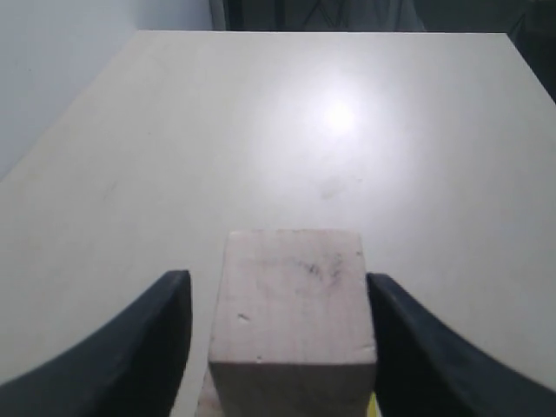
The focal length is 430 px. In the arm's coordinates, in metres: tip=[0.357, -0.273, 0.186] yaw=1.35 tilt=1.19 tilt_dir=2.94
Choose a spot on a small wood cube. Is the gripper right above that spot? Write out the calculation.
Small wood cube: pixel (292, 352)
Where the gripper would land: (282, 303)
Error right in the picture ≈ 0.002 m
Error up in the picture ≈ -0.020 m
Picture right, in the arm's axes = (cos(yaw), sin(yaw)) = (cos(1.35), sin(1.35)) = (0.219, 0.976)
Picture up, in the arm's axes = (-sin(yaw), cos(yaw)) = (-0.976, 0.219)
Move = error right × picture right + error up × picture up = 0.002 × (0.219, 0.976) + (-0.020) × (-0.976, 0.219) = (0.020, -0.002) m
Goal = tip + move = (0.357, -0.273) + (0.020, -0.002) = (0.377, -0.275) m
Length of the move = √(0.020² + (-0.002)²) = 0.02010 m
Lined up (within 0.02 m)? 0.02010 ≥ 0.02, so no
